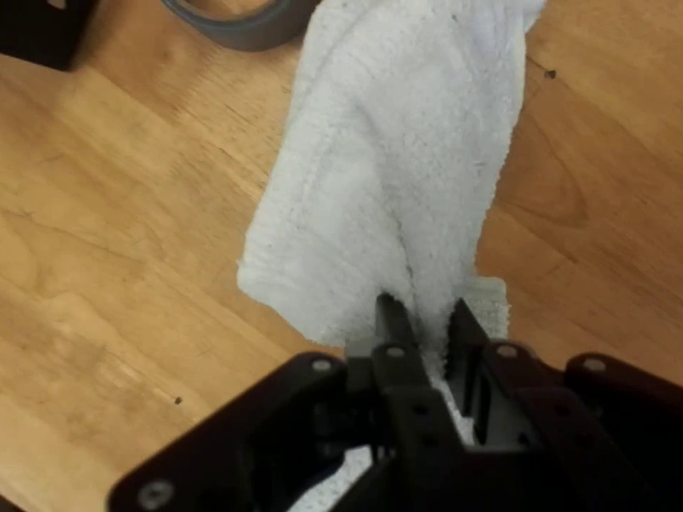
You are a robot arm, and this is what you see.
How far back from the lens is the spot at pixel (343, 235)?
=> 160 millimeters
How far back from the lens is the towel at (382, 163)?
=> 154 millimeters
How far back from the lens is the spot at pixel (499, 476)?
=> 90 millimeters
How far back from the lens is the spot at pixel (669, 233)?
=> 301 millimeters
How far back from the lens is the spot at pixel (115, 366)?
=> 358 millimeters
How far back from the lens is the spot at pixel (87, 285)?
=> 347 millimeters
